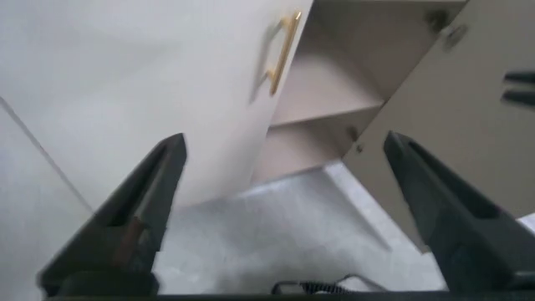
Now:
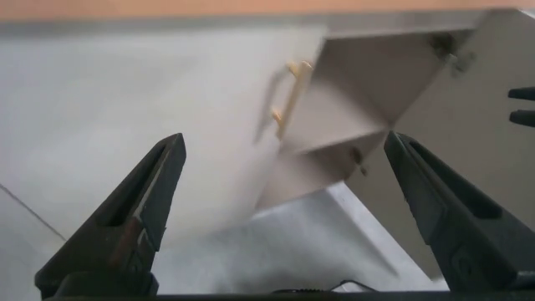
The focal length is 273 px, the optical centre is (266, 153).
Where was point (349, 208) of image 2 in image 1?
[345, 187]
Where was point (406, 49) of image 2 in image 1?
[402, 25]
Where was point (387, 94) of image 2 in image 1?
[383, 70]
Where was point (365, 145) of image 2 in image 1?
[361, 122]
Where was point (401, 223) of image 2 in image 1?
[394, 199]
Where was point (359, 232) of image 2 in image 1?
[354, 209]
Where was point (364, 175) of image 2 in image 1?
[360, 152]
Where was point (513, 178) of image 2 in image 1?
[498, 148]
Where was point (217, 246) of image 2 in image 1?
[215, 215]
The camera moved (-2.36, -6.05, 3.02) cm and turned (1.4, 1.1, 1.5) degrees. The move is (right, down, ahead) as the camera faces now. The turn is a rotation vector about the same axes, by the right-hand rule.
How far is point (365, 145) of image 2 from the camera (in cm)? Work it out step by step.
In image 1: (361, 122)
Lens distortion: small
Without the rotation = (361, 122) rotated by (-1.4, -1.1, -1.5) degrees = (354, 127)
Parallax in y = 127 - 145 = -18 px
Pixels from centre = 127 - 153 = -26 px
Depth = (focal length · move down - pixels from centre · move ahead) / parallax = (273 · (-6.05) - (-26) · 3.02) / (-18) = (-1651.65 - (-78.52)) / (-18) = -1573.13 / (-18) = 87.4 cm
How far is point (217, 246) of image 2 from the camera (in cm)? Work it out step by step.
In image 1: (215, 215)
Lens distortion: small
Without the rotation = (215, 215) rotated by (-1.4, -1.1, -1.5) degrees = (211, 224)
Parallax in y = 224 - 246 = -22 px
Pixels from centre = 224 - 153 = 71 px
Depth = (focal length · move down - pixels from centre · move ahead) / parallax = (273 · (-6.05) - 71 · 3.02) / (-22) = (-1651.65 - 214.42) / (-22) = -1866.07 / (-22) = 84.8 cm
